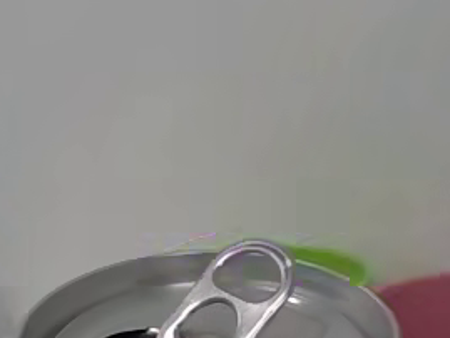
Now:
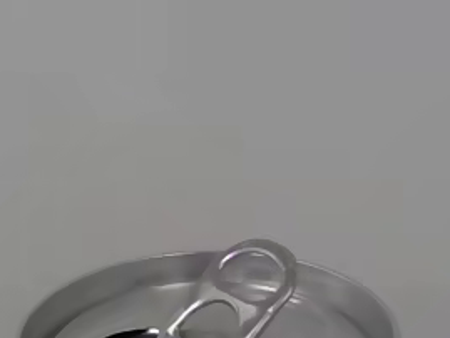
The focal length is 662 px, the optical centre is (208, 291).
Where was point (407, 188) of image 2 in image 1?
out of view
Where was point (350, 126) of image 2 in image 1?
out of view
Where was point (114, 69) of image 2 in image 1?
out of view
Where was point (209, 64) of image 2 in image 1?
out of view
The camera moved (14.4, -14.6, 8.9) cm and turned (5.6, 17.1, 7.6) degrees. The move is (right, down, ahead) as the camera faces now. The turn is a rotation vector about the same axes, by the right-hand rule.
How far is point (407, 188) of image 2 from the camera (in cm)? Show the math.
Same point in image 1: out of view, so can't triangulate
Estimated depth ≈ 24.6 cm
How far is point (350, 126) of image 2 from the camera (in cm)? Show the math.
Same point in image 1: out of view, so can't triangulate
Estimated depth ≈ 24.7 cm
